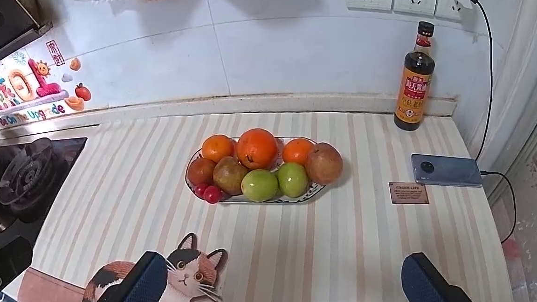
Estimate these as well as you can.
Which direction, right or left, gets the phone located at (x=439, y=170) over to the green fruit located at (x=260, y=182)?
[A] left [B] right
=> [A] left
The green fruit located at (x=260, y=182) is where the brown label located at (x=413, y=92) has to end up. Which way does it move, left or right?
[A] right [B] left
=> [B] left
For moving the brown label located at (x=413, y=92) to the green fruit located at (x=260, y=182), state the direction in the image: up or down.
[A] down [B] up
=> [A] down
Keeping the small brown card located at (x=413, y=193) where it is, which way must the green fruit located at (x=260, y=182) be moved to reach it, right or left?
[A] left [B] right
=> [B] right
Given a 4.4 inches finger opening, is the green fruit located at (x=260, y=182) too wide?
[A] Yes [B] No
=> [B] No
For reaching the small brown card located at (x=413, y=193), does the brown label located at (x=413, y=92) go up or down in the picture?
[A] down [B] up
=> [A] down
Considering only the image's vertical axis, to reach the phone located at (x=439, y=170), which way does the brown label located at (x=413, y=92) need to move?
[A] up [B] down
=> [B] down
